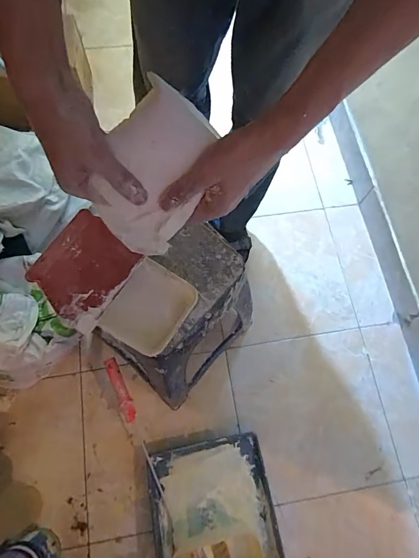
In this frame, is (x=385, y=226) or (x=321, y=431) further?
(x=385, y=226)

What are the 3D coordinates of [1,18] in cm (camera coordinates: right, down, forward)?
(-17.2, -21.6, 28.9)

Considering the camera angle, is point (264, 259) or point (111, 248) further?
point (264, 259)

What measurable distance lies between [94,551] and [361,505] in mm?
645

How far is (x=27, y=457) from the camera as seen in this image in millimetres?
923

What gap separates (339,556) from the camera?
0.81m

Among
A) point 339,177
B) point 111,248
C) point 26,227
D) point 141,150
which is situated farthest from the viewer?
point 339,177

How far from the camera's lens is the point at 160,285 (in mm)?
517

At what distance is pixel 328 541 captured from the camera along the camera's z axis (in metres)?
0.83

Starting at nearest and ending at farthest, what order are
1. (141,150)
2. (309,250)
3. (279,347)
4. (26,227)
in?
(141,150), (26,227), (279,347), (309,250)

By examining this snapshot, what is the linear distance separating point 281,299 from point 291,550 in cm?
63.0

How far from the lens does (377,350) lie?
1.00m

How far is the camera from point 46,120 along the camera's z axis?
0.31 metres

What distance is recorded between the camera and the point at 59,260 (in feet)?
1.66

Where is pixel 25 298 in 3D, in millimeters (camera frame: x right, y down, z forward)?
(-440, 48, 834)

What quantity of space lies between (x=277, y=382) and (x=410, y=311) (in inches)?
16.20

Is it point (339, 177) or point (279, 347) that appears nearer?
point (279, 347)

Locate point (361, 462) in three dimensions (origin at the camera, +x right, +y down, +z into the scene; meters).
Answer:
(0.386, 0.468, 0.890)

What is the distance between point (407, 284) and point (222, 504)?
0.74 meters

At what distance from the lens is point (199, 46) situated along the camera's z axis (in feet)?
2.04

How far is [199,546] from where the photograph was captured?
772 mm

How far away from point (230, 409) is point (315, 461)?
0.807 ft

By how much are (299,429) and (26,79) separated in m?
0.92
